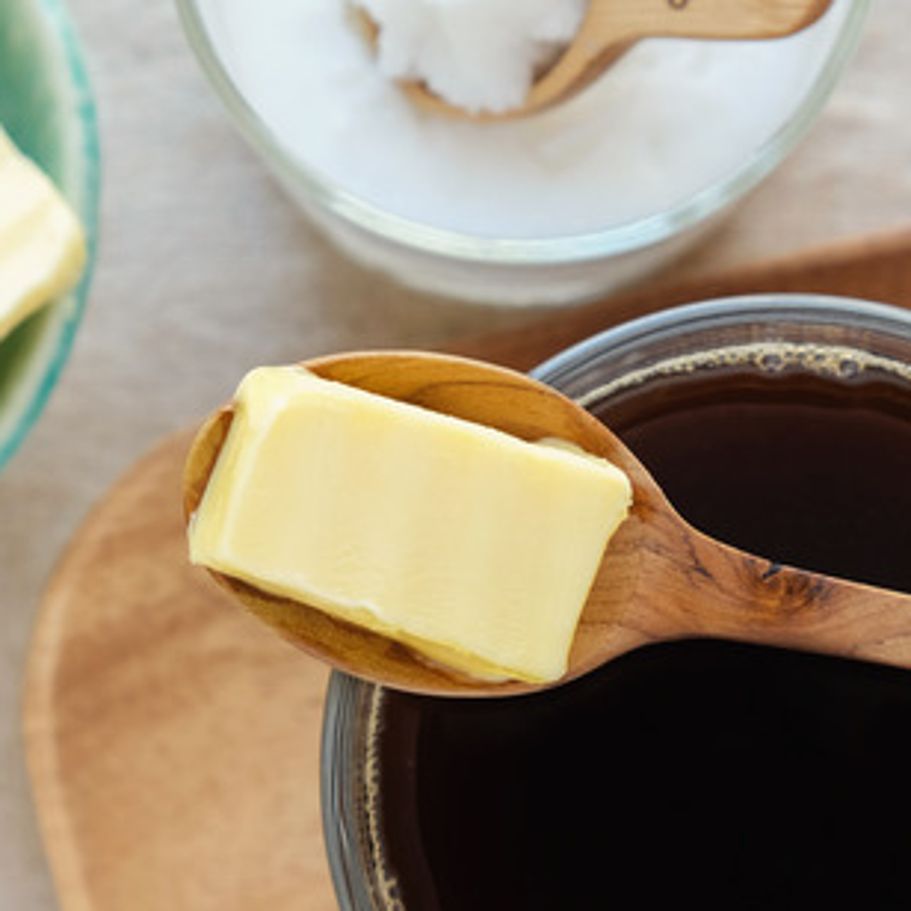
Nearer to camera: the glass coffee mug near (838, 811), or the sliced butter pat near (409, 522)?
sliced butter pat
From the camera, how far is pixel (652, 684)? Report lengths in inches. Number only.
11.7
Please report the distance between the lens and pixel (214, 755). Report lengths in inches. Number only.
13.0
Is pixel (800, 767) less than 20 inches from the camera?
yes
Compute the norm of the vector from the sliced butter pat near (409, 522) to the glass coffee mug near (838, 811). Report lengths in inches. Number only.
2.8
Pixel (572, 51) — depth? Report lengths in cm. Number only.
31.5
